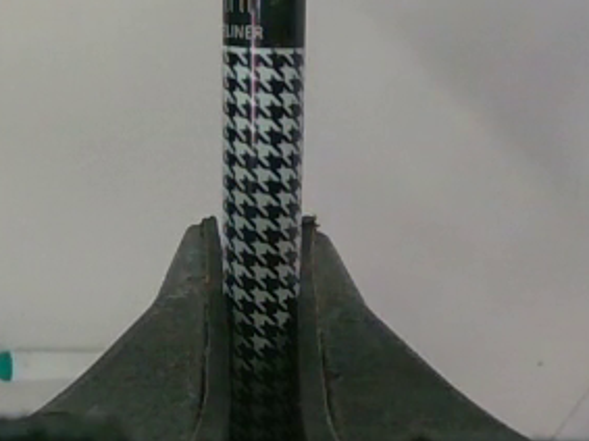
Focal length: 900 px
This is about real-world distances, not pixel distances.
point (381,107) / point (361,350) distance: 34.5 centimeters
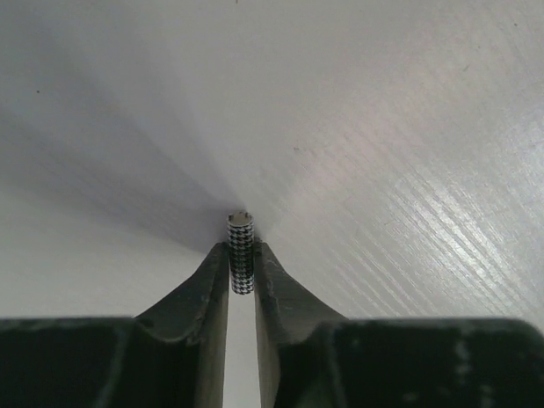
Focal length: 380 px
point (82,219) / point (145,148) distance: 4.0 centimeters
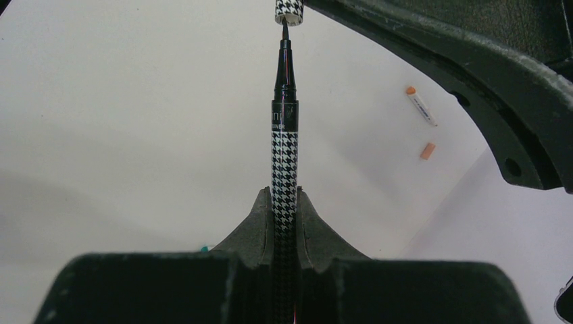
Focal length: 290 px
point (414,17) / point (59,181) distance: 32.2 centimeters
